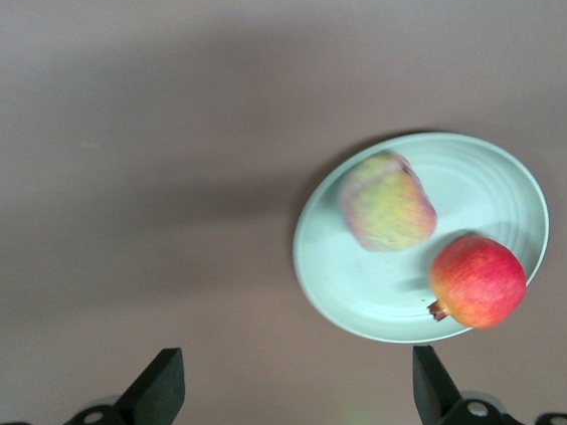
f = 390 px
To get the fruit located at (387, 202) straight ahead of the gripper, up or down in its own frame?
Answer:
up
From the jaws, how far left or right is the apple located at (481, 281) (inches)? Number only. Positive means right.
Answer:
5.5
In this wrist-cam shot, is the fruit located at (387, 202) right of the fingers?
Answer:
yep
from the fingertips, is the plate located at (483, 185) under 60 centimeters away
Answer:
yep
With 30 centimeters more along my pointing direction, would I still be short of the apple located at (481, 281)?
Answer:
nope
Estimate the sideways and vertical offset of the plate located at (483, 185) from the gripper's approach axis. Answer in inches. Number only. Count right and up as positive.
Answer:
[5.9, 2.4]
